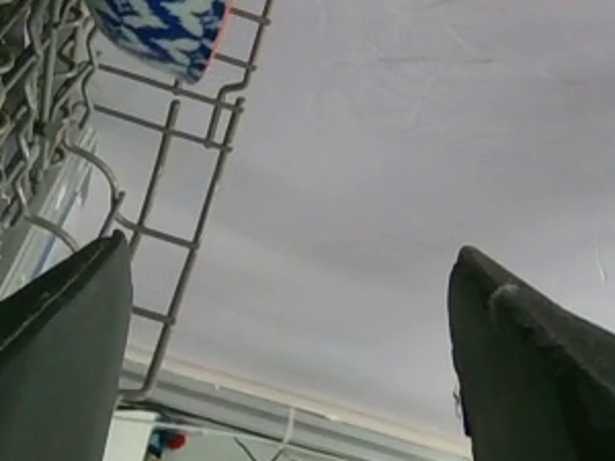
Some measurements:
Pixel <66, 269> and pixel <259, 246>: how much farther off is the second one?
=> 53.0 cm
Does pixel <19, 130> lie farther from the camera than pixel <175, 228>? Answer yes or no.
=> No
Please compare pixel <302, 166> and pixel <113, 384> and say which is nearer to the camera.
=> Pixel <113, 384>
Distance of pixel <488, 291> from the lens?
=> 11.4 cm
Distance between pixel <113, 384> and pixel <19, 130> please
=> 23.4 cm
